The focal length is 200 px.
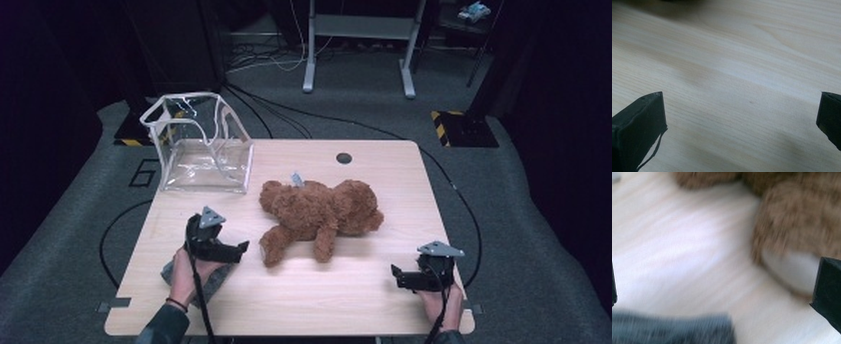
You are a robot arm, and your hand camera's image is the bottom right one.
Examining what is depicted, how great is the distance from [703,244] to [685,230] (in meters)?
0.023

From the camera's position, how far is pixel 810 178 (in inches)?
6.86

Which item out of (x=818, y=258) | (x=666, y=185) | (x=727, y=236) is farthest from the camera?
(x=666, y=185)

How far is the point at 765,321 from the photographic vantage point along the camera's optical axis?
0.171m

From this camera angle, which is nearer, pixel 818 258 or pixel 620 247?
pixel 818 258

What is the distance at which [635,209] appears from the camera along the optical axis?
205 millimetres

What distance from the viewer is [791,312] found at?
178 mm

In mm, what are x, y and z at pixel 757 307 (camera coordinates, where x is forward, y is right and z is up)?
(176, 25, -41)

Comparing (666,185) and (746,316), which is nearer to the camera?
(746,316)

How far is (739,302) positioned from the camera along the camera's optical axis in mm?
175

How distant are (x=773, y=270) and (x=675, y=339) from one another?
9.6 centimetres

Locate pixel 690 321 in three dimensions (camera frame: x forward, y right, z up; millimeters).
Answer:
(162, -29, -50)

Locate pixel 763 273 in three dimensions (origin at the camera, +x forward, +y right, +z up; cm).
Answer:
(19.0, 3.2, -1.4)

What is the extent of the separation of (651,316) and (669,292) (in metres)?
0.024

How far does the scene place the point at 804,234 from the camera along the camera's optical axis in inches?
6.21

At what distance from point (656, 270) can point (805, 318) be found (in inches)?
5.19

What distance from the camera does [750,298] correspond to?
0.585 ft

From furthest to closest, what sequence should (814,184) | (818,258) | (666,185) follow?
(666,185)
(814,184)
(818,258)

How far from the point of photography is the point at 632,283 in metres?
0.169

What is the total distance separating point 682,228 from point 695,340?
0.107 metres

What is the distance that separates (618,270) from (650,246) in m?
0.037

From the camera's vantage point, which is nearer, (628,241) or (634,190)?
(628,241)

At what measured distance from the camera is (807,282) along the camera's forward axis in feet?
0.527
